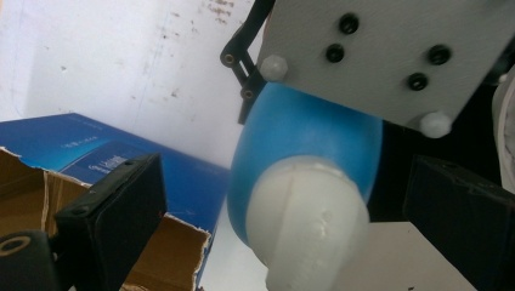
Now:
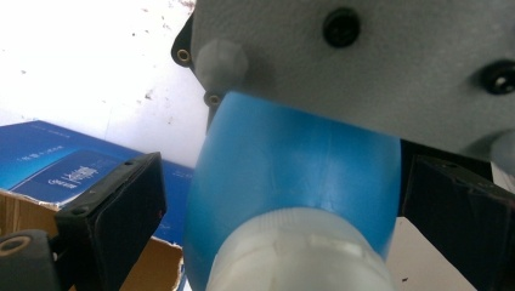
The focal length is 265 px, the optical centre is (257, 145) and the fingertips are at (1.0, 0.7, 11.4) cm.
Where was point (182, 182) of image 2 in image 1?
[203, 175]
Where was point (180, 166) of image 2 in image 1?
[200, 161]
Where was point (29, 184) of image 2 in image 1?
[74, 168]
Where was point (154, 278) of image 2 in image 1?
[177, 261]
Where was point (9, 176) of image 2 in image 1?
[56, 160]
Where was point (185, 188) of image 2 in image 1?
[205, 181]
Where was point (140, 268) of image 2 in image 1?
[162, 252]
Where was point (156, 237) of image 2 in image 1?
[183, 221]
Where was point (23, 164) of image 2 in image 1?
[67, 150]
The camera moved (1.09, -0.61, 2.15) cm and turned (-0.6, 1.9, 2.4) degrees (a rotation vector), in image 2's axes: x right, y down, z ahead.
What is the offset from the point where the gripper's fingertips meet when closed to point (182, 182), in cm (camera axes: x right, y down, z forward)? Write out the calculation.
Same point in image 1: (203, 175)
Lens distortion: small
Corrected for the turn = (203, 175) rotated by (0.6, -1.9, -2.4) degrees = (195, 175)
Parallax in x = 195 - 182 = 13 px
Pixels from centre = 195 - 257 = -62 px
Depth = (focal length × move right - pixels from centre × move ahead) / parallax = (265 × 1.09 - (-62) × 2.15) / 13 = (288.85 - (-133.3)) / 13 = 422.15 / 13 = 32.5 cm
Right of the camera = (x - centre x) × depth / focal length = (182 - 257) × 32.5 / 265 = -9.2 cm
Down from the camera = (y - centre y) × depth / focal length = (182 - 145) × 32.5 / 265 = 4.5 cm
Offset = (right, down, depth) - fingertips = (-9.2, 4.5, 32.5) - (1.0, 0.7, 11.4) = (-10.2, 3.8, 21.1) cm
Between the fingers? no
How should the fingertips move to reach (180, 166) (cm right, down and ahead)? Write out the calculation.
Same point in image 1: (200, 161)
Lens distortion: small, but the shift is too small to rely on once the turn is undone
Depth by eye ≈ 35.4 cm
Right of the camera = (x - centre x) × depth / focal length = (180 - 257) × 35.4 / 265 = -10.3 cm
Down from the camera = (y - centre y) × depth / focal length = (166 - 145) × 35.4 / 265 = 2.8 cm
Offset = (right, down, depth) - fingertips = (-10.3, 2.8, 35.4) - (1.0, 0.7, 11.4) = (-11.3, 2.1, 24.0) cm
Between the fingers? no
